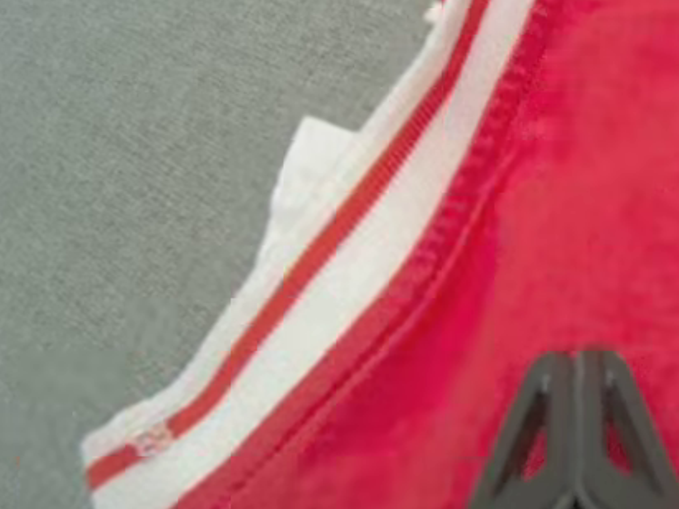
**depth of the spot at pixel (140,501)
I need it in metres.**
0.130m.

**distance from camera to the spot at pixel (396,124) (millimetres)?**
131mm.

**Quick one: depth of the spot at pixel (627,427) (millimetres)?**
83mm.

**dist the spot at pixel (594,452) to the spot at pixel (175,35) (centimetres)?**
20.9cm.

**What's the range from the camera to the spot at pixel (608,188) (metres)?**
0.112m.

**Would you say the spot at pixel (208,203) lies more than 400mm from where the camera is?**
Nope.

